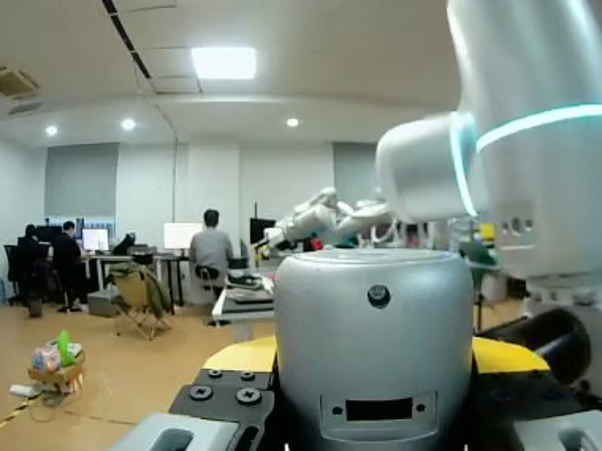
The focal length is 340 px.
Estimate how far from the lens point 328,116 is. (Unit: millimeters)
About 4173 millimeters from the camera.
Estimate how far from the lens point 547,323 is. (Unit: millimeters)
About 129 millimeters from the camera.
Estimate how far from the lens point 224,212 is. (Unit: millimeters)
About 4849 millimeters from the camera.
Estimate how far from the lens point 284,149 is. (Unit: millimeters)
About 5002 millimeters from the camera.
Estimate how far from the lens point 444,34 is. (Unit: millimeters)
About 2284 millimeters from the camera.
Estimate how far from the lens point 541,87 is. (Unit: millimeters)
About 115 millimeters from the camera.
